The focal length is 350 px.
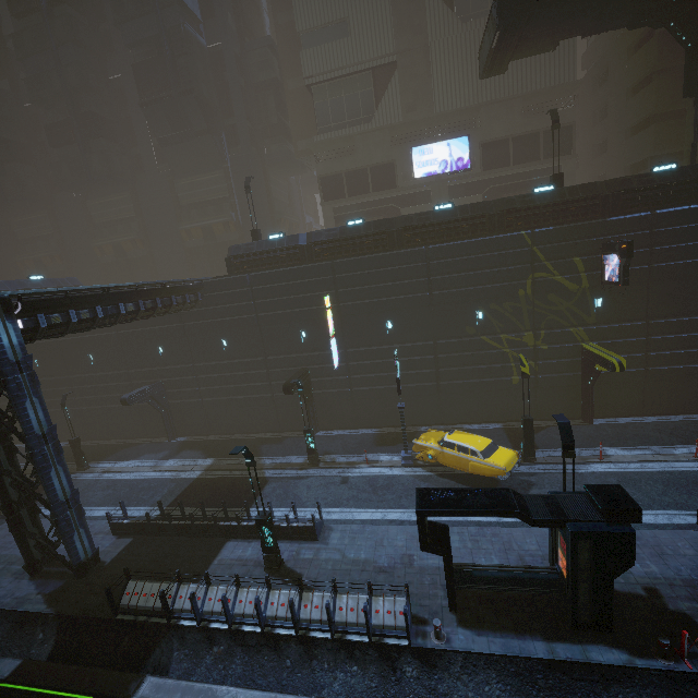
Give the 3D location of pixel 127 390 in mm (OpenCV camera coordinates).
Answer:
(-18035, 3412, 28359)

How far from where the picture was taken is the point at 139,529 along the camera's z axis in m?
17.1

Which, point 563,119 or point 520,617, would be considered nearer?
point 520,617

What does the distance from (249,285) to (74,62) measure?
32.8 metres

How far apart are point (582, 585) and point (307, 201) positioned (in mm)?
53873

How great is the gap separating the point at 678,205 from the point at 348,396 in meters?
21.8

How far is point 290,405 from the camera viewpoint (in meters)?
26.0

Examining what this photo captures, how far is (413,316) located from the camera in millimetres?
22750

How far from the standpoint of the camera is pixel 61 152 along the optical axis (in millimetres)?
37969

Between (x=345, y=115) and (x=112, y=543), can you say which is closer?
(x=112, y=543)

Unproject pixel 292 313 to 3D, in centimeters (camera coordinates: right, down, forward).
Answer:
(-387, -244, 2406)

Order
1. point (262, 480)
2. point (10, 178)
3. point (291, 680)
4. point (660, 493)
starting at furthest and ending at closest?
point (10, 178) → point (262, 480) → point (660, 493) → point (291, 680)

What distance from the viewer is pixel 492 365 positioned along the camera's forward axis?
22359 mm

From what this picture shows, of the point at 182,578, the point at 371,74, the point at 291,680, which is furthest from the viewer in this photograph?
the point at 371,74

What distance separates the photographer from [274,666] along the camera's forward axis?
436 inches

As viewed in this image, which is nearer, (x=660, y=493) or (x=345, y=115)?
(x=660, y=493)

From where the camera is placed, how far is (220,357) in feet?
86.0

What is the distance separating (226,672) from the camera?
1123 centimetres

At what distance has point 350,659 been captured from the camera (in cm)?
1072

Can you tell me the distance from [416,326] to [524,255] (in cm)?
751

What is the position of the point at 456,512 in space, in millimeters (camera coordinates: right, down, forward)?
(3194, 4847, 10375)

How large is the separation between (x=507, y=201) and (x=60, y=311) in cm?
2394

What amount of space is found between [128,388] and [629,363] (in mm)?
35491
